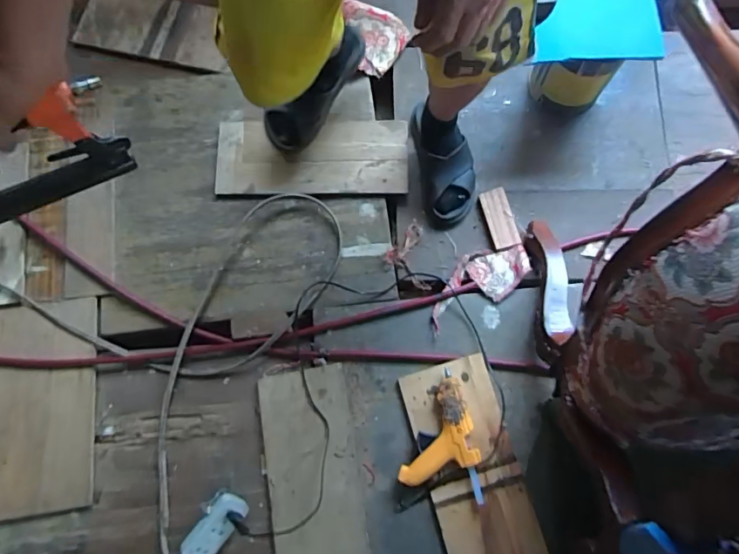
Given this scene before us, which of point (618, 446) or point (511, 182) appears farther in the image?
point (511, 182)

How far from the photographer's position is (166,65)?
45.55 inches

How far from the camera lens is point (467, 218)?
1037mm

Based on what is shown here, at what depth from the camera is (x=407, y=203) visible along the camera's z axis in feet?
3.502

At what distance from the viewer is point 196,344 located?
1.020 metres

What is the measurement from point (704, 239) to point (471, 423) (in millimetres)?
538

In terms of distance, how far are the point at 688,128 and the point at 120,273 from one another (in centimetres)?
126.6

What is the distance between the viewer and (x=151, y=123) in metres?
1.126

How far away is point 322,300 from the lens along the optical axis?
101.8cm

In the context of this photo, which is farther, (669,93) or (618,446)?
(669,93)

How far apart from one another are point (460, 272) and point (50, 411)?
2.825ft

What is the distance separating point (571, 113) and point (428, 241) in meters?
0.458

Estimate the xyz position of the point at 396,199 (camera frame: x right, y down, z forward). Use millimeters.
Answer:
(61, -172, 1073)

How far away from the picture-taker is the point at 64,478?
3.269 feet

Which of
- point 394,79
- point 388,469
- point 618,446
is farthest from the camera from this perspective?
point 394,79

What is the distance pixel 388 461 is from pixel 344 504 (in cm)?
10.9

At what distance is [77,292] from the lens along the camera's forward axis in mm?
1083

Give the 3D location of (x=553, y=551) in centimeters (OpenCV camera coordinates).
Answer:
(32.1, 47.5, 84.2)

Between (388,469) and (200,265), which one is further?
(200,265)

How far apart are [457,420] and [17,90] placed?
0.765 m

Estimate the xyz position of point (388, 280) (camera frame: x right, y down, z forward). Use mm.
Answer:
(42, 7, 1028)

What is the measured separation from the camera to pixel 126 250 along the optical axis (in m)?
1.080

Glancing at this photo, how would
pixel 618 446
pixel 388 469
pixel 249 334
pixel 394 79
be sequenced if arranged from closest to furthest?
pixel 618 446, pixel 388 469, pixel 249 334, pixel 394 79
